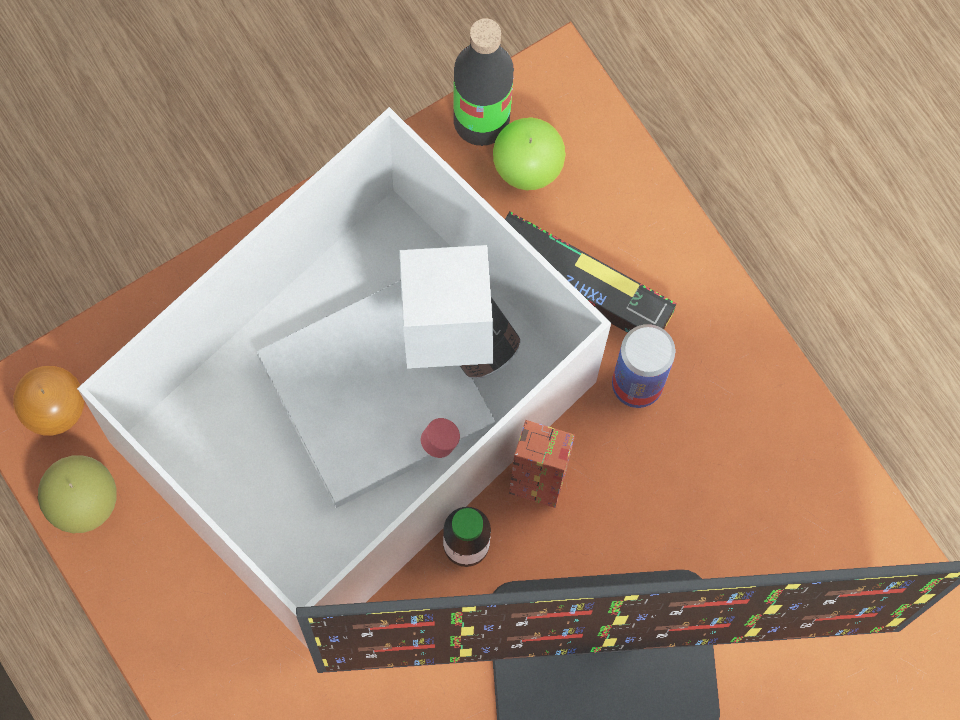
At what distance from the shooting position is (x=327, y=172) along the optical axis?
7.340 ft

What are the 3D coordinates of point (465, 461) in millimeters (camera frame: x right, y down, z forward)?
(-13, 93, 2161)

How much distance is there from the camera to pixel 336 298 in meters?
2.426

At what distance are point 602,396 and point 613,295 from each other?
0.343 ft

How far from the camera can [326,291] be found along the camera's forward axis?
242.8cm

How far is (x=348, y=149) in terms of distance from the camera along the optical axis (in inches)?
88.15

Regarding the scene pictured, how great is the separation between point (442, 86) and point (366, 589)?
1.067 m

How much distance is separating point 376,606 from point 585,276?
0.601m

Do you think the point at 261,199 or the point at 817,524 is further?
the point at 261,199

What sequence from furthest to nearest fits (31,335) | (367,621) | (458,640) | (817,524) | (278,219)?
(31,335) → (817,524) → (278,219) → (458,640) → (367,621)

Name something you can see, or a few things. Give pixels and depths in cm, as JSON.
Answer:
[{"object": "cylinder", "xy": [440, 437], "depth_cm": 233.4}]

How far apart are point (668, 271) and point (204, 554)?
56.0 cm

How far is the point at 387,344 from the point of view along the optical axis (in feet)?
7.829

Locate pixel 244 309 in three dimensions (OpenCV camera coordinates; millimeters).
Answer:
(-238, -51, 2372)

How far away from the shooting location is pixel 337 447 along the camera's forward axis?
235.8 cm

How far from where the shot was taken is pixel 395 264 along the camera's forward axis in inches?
95.94

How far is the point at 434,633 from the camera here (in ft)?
6.708

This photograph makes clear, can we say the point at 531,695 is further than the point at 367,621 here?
Yes
